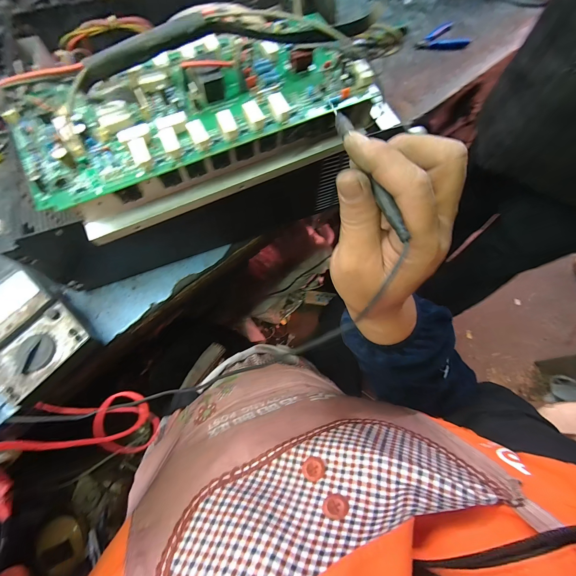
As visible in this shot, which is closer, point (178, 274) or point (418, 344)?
point (418, 344)

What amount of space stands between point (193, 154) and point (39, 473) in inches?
50.50

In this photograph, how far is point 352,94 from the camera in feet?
0.843

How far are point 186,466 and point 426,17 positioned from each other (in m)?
1.009

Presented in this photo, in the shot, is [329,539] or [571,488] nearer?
[329,539]

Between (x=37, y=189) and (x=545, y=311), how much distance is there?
1682 mm

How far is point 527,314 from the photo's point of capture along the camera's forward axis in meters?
1.261

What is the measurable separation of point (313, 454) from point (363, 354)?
107mm

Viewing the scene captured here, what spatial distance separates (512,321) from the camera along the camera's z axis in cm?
129.8

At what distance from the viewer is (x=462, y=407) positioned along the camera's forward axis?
0.287m

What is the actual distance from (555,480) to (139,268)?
54.8 cm

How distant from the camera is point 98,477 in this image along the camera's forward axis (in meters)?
0.940

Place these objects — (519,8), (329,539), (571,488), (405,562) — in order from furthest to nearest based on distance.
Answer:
(519,8), (571,488), (329,539), (405,562)

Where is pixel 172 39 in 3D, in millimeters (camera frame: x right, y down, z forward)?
(-100, -215, 236)

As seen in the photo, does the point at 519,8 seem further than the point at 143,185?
Yes

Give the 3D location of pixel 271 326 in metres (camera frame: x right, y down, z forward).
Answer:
(-0.076, 0.175, 1.233)

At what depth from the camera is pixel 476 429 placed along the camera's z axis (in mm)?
267

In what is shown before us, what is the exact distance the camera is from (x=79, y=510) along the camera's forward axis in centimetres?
89.5

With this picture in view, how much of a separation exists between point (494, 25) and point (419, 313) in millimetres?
838

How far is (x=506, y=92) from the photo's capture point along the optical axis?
460mm

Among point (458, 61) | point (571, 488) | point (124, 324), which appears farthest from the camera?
point (458, 61)

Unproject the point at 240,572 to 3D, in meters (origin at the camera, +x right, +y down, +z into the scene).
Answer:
(-0.025, 0.151, 0.145)

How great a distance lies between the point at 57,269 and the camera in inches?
13.67
